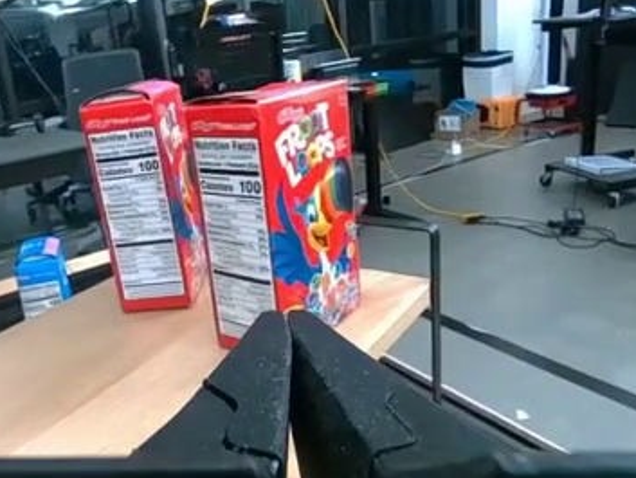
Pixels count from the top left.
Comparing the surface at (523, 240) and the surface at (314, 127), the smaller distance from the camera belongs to the surface at (314, 127).
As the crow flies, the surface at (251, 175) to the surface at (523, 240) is 2968 mm.
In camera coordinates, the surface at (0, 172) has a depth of 960 mm.
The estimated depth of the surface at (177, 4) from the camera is 3619 mm.
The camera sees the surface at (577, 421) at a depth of 1776 mm.
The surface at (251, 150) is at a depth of 263 mm.
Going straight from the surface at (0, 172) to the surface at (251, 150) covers 875 mm.
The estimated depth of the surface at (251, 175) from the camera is 265 mm.
